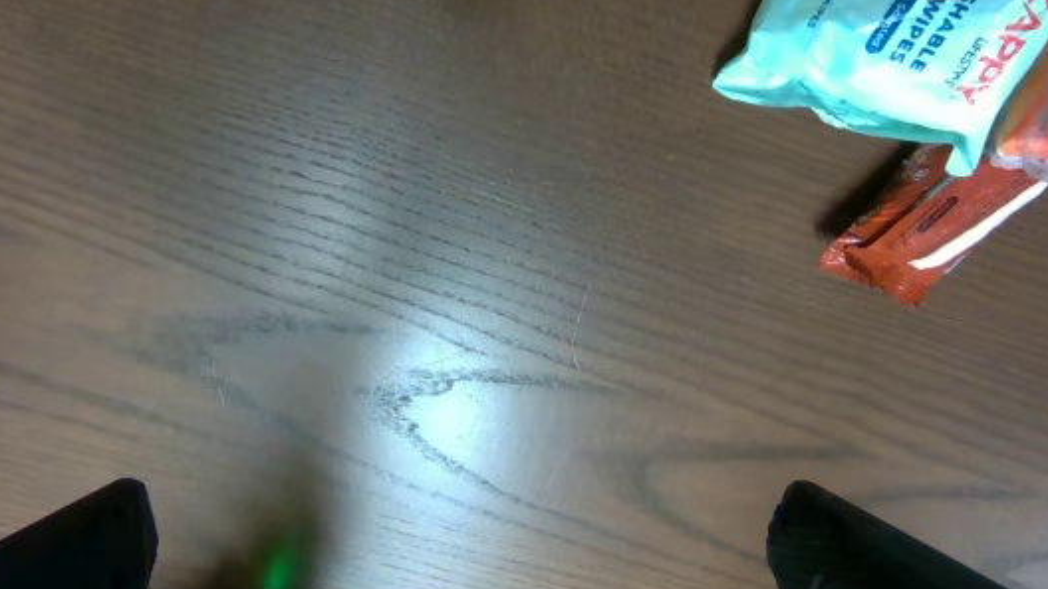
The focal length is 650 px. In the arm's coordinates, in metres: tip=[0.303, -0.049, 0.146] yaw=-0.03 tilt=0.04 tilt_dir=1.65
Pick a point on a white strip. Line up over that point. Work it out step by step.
White strip: pixel (973, 236)
Going straight down, the gripper lands at: (462, 205)
Offset right in the picture ≈ 0.174 m
Offset up in the picture ≈ 0.000 m
Picture right, in the arm's axes = (cos(yaw), sin(yaw)) = (cos(-0.03), sin(-0.03)) = (1.000, -0.030)
Picture up, in the arm's axes = (-sin(yaw), cos(yaw)) = (0.030, 1.000)
Move = offset right · picture right + offset up · picture up = 0.174 · (1.000, -0.030) + 0.000 · (0.030, 1.000) = (0.174, -0.005) m
Goal = tip + move = (0.303, -0.049) + (0.174, -0.005) = (0.477, -0.054) m
Distance to move = √(0.174² + (-0.005)²) = 0.174 m
Already lined up (within 0.02 m)? 0.174 ≥ 0.02, so no
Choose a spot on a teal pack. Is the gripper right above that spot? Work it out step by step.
Teal pack: pixel (902, 62)
Going straight down, the gripper lands at: (462, 205)
Offset right in the picture ≈ 0.126 m
Offset up in the picture ≈ 0.056 m
Picture right, in the arm's axes = (cos(yaw), sin(yaw)) = (cos(-0.03), sin(-0.03)) = (1.000, -0.030)
Picture up, in the arm's axes = (-sin(yaw), cos(yaw)) = (0.030, 1.000)
Move = offset right · picture right + offset up · picture up = 0.126 · (1.000, -0.030) + 0.056 · (0.030, 1.000) = (0.128, 0.052) m
Goal = tip + move = (0.303, -0.049) + (0.128, 0.052) = (0.431, 0.003) m
Distance to move = √(0.128² + 0.052²) = 0.138 m
Lined up (within 0.02 m)? 0.138 ≥ 0.02, so no
